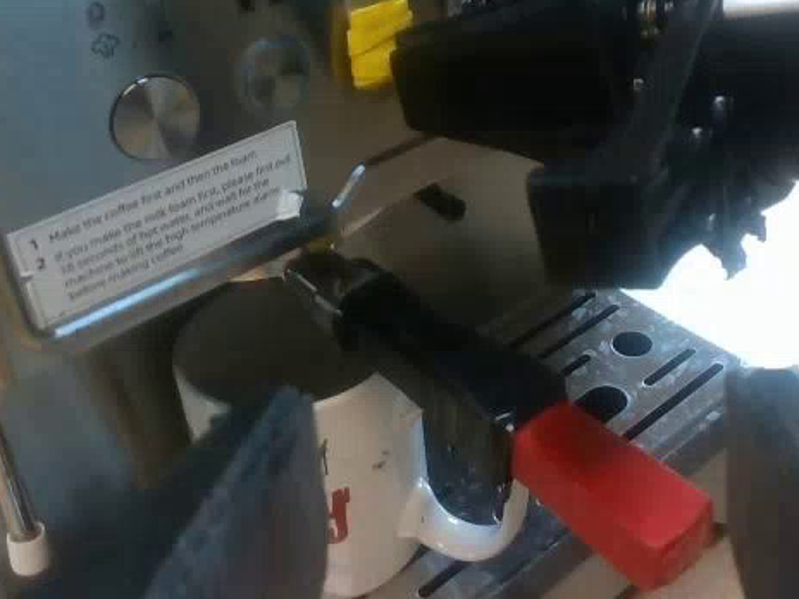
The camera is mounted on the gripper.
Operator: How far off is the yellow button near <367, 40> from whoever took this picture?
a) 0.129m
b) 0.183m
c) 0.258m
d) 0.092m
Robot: c) 0.258m
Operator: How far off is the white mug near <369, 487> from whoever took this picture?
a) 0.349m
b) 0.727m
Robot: a) 0.349m
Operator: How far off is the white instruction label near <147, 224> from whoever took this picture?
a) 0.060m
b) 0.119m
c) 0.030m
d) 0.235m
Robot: d) 0.235m
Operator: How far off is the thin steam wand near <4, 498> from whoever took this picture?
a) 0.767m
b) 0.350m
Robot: b) 0.350m
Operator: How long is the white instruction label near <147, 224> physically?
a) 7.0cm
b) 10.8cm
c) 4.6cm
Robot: a) 7.0cm
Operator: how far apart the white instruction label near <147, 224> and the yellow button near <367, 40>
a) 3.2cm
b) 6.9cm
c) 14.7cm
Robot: b) 6.9cm
